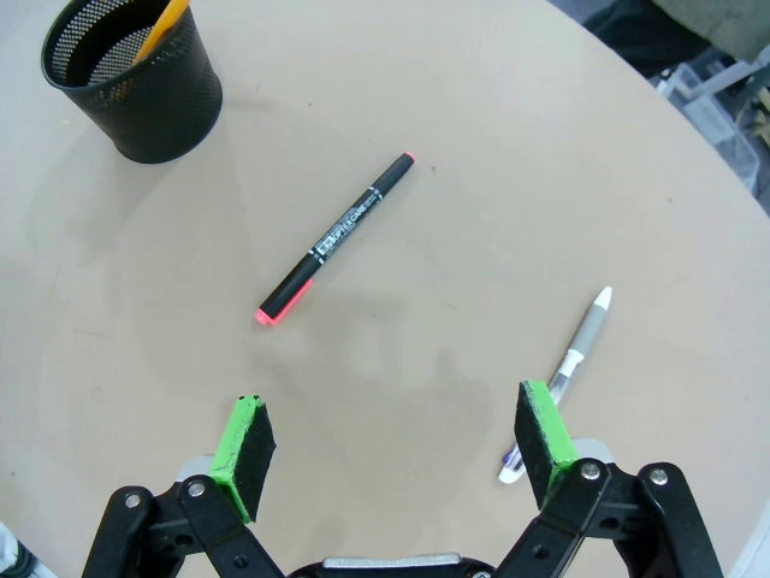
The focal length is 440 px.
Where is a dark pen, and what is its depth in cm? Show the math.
Position in the image: (335, 239)
Opposite edges: (260, 323), (410, 155)
Size in pixels = sqrt((410 - 260)^2 + (323 - 155)^2) = 225 px
Actual size: about 13.0 cm
Distance = focal length * actual size / size in pixels = 440 * 13.0 / 225 = 25.4 cm
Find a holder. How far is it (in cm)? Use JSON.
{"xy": [134, 78], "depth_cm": 15.5}
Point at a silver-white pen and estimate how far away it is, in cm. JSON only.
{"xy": [566, 375], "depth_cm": 25.4}
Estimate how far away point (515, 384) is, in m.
0.257
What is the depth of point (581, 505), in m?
0.077
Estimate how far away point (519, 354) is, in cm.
25.9
